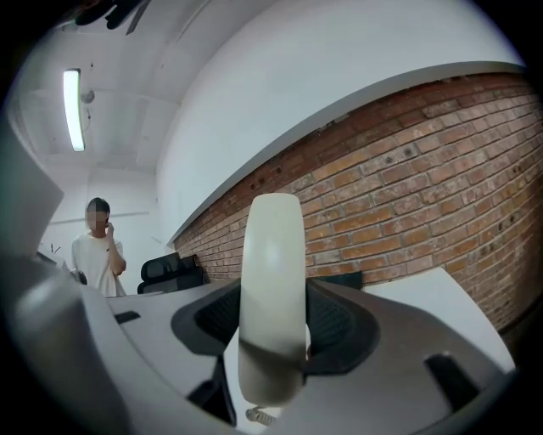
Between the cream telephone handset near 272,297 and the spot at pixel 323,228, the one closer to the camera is the cream telephone handset near 272,297.
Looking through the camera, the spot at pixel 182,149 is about 110.9 centimetres away.
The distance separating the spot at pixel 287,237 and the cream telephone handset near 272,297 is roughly 4.5 centimetres.
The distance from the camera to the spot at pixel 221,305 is 6.2 centimetres.
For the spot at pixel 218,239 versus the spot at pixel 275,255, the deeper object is the spot at pixel 218,239.
